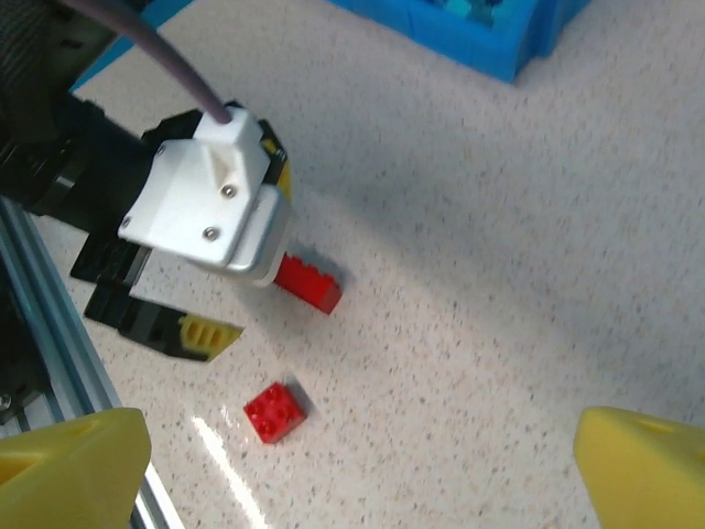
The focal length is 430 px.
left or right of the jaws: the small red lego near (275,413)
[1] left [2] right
[1] left
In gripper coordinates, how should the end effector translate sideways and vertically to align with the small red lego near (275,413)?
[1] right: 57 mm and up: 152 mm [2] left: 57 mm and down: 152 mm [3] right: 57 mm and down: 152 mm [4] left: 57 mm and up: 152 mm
[2] left: 57 mm and down: 152 mm
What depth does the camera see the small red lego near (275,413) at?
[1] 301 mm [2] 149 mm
[1] 301 mm
